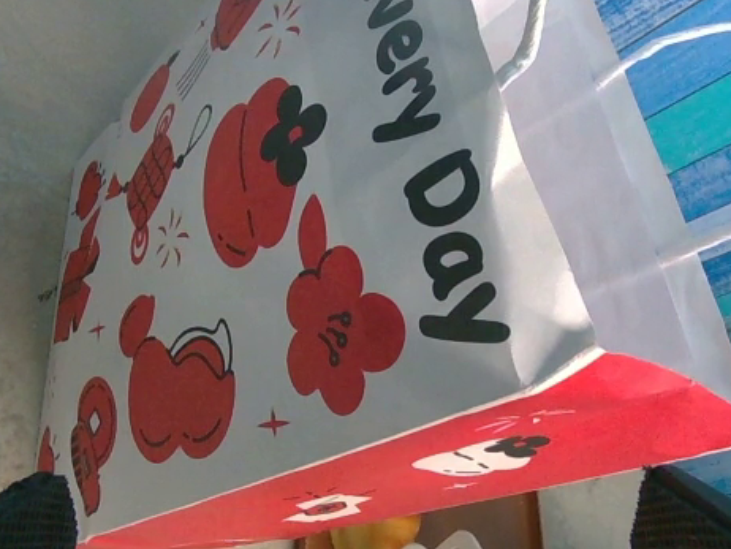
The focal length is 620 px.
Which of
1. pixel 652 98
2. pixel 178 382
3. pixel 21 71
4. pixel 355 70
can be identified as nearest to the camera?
pixel 355 70

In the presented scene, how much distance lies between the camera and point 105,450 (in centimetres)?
21.8

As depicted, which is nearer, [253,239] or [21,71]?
[253,239]

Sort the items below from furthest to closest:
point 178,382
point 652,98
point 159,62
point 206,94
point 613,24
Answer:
point 652,98
point 613,24
point 159,62
point 206,94
point 178,382

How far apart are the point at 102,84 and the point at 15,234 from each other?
0.129 metres

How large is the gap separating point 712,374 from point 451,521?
0.323 m

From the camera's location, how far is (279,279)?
16.7 centimetres

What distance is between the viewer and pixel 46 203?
1.089 ft

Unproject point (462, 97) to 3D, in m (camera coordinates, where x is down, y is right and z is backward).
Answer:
(-0.038, 0.021, -0.135)

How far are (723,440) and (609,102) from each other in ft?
0.430

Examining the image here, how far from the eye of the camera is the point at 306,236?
0.162 metres

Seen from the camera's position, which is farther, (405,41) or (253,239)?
(253,239)

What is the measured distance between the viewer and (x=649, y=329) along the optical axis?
21.3cm

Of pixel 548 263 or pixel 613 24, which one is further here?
pixel 613 24

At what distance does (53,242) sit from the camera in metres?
0.326

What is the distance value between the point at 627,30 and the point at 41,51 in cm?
49.8

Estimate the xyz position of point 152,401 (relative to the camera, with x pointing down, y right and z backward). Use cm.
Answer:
(4.2, -7.1, -20.2)

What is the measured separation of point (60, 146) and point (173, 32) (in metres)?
0.156

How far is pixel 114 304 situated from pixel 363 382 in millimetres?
139

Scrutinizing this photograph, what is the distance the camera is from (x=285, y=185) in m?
0.172

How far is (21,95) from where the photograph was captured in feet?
1.137

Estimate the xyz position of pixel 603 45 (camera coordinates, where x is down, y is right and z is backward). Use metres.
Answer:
(-0.091, 0.094, -0.247)

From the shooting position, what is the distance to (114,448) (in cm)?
21.4
